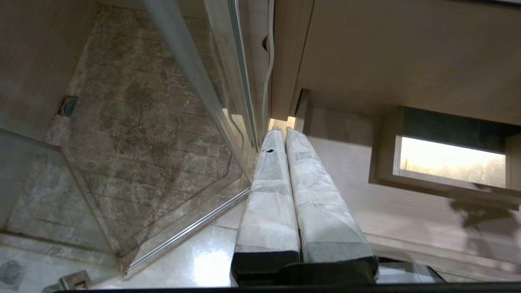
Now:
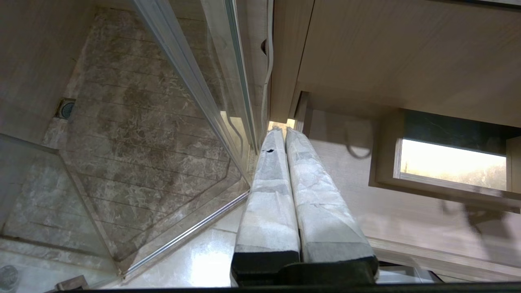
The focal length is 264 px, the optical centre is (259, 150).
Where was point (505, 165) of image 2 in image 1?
[504, 162]
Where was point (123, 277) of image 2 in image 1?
[125, 273]
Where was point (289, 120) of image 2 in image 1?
[289, 118]
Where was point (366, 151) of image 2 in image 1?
[366, 148]
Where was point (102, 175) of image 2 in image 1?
[104, 172]
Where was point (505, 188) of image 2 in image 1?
[505, 185]
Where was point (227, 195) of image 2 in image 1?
[228, 192]
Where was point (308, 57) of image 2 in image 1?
[308, 54]
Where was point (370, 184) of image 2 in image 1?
[370, 181]
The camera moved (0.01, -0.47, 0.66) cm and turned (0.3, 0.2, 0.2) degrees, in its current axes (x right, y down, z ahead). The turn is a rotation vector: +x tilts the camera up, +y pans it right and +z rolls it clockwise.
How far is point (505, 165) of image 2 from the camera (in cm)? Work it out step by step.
Same point in image 1: (504, 162)
Lens distortion: small
With the camera's turn undone = (504, 162) rotated by (-0.3, -0.2, -0.2) degrees = (502, 162)
Disparity in x = 502 - 505 = -3 px, too small to triangulate
Estimated depth ≈ 77.3 cm
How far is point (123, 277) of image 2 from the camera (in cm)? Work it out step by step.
Same point in image 1: (125, 273)
Lens distortion: small
With the camera's turn undone = (125, 273) rotated by (-0.3, -0.2, -0.2) degrees = (124, 275)
Disparity in y = 275 - 277 = -2 px, too small to triangulate
Estimated depth ≈ 90.0 cm
